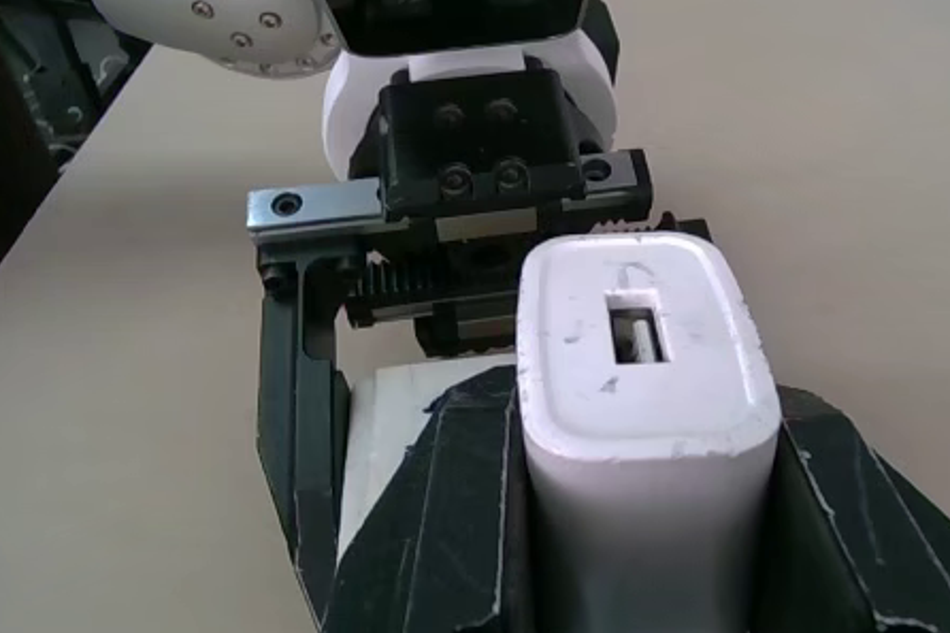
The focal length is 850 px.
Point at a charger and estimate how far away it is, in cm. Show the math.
Pixel: (635, 448)
Edge pixels: (534, 502), (764, 490)
Span in the image = √((764 - 534)² + (502 - 490)²) = 230 px
Physical span ≈ 2.0 cm
Depth = focal length × physical span / span in the image = 850 × 2.0 / 230 = 7.4 cm
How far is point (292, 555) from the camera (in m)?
0.128
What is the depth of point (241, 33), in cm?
21.8
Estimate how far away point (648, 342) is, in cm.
8.4
